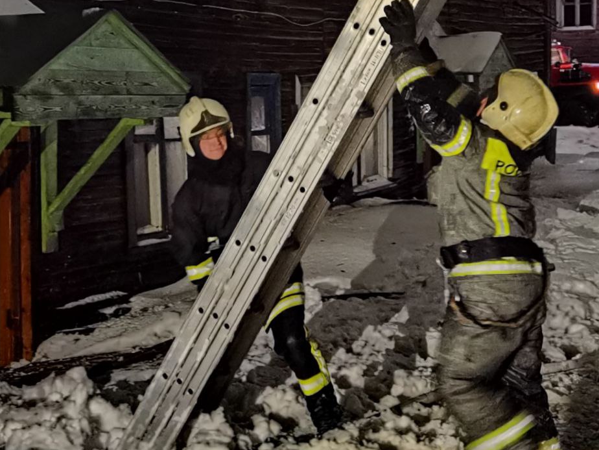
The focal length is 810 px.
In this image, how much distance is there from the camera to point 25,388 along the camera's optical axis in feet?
17.4

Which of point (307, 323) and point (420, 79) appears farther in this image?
point (307, 323)

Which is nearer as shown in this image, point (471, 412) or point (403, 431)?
point (471, 412)

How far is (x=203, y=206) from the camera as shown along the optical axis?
4465 millimetres

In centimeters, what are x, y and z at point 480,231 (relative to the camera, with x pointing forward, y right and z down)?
(359, 81, 3)

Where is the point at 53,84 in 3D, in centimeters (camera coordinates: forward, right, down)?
(546, -165, -94)

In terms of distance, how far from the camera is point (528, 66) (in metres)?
17.4

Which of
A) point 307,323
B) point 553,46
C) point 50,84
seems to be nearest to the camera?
point 50,84

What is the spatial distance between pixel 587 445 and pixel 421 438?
2.84 ft

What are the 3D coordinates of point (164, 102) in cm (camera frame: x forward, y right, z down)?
(628, -105, -95)

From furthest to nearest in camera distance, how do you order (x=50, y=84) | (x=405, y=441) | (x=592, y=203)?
(x=592, y=203), (x=50, y=84), (x=405, y=441)

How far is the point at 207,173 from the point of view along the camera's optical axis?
4.48 metres

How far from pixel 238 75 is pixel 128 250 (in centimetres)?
258

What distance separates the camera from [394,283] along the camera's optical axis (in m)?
7.76

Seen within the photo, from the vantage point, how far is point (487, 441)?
11.9ft

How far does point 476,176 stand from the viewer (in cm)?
355

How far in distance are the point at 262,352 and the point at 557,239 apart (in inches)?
188

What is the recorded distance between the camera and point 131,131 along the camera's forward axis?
8.17 m

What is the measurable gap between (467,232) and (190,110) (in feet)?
5.52

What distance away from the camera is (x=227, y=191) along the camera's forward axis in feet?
14.6

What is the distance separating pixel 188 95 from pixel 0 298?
2.87 m

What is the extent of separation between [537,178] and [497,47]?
377 cm
